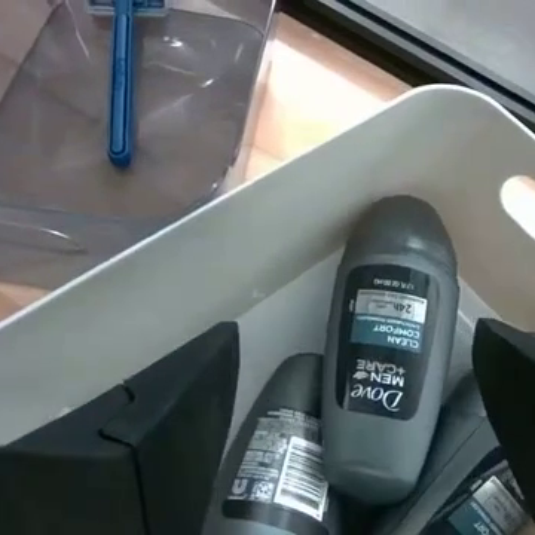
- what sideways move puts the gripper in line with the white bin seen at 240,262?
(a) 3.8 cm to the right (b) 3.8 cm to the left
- b
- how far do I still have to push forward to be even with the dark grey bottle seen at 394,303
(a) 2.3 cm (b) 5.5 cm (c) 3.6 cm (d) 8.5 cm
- b
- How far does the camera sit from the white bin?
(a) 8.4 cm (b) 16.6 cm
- b
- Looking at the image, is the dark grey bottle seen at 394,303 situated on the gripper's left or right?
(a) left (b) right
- b
